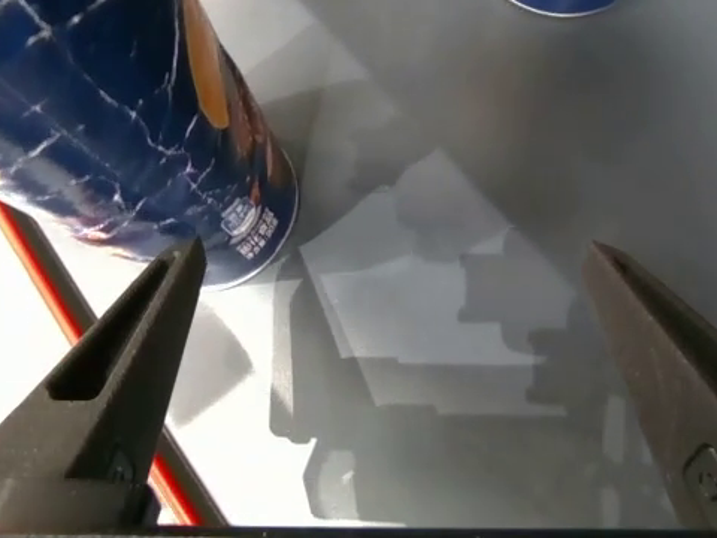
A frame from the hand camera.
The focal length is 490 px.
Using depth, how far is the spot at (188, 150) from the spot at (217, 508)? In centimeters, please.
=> 12.6 cm
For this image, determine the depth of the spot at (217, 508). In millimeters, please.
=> 168 mm
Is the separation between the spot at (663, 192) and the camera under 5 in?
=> No
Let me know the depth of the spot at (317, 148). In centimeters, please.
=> 20.4 cm
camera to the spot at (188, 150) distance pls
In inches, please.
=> 4.2 in
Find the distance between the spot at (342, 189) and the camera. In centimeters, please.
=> 19.9 cm
